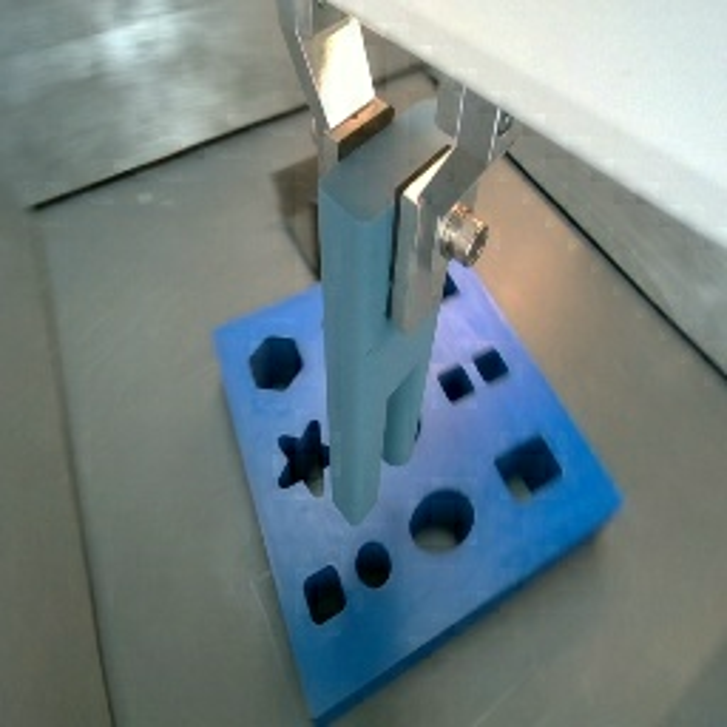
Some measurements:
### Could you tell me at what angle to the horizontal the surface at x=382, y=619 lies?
1°

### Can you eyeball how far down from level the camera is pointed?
53°

